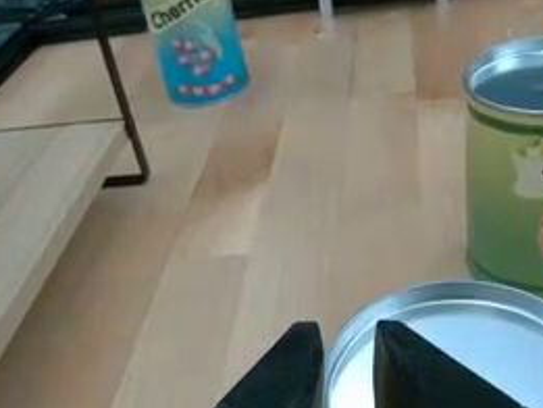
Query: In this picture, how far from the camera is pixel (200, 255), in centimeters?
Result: Somewhere near 37.3cm.
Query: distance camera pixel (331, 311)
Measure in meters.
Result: About 0.319m from the camera.
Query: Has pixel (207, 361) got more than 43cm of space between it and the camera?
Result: no
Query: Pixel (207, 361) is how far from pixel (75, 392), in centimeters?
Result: Approximately 6.1cm.
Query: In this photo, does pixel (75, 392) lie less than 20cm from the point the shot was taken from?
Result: no
